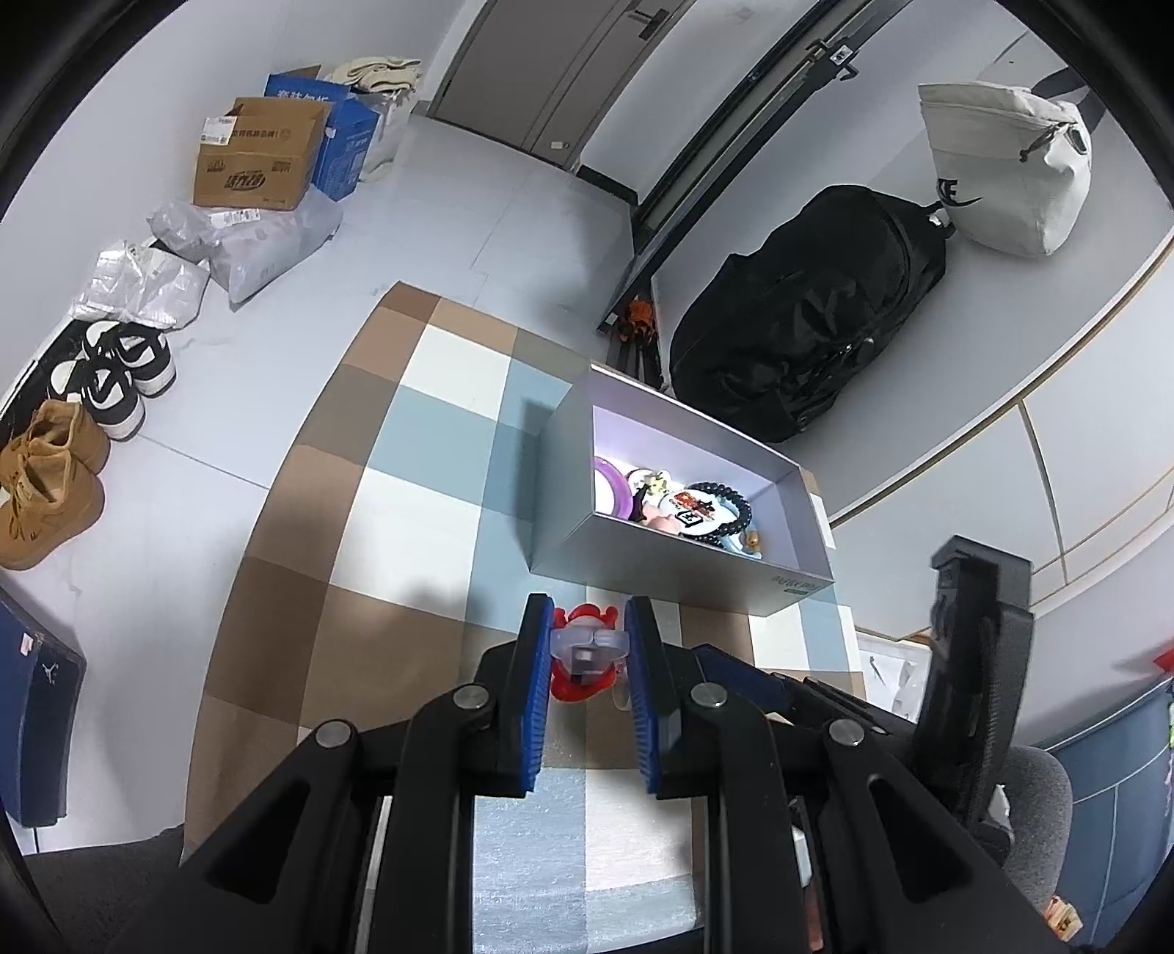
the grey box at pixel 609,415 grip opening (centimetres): 11.4
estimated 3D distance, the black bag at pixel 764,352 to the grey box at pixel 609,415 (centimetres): 35.9
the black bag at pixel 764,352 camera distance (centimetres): 52.0
